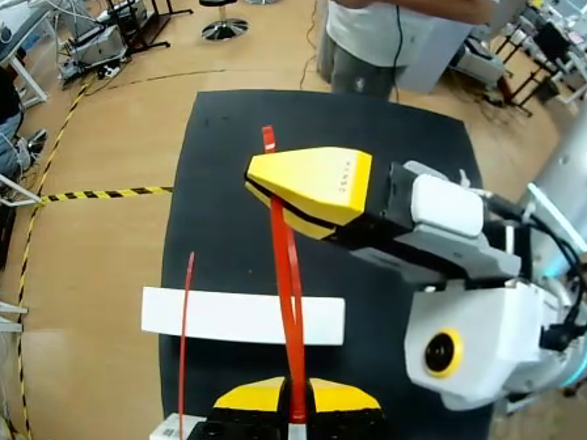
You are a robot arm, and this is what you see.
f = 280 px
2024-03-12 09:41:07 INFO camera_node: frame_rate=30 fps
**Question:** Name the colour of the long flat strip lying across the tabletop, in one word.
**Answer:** White

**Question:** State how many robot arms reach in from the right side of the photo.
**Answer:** One robot arm

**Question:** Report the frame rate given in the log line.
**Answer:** 30 fps

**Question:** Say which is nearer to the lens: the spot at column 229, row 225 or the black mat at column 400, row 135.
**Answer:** The spot at column 229, row 225.

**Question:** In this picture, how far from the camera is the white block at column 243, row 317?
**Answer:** Around 0.34 m.

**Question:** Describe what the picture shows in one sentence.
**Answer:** A robot arm with a yellow-and-black gripper holds a red strip over a dark tabletop, while another yellow-tipped gripper at the bottom edge meets the strip's lower end.

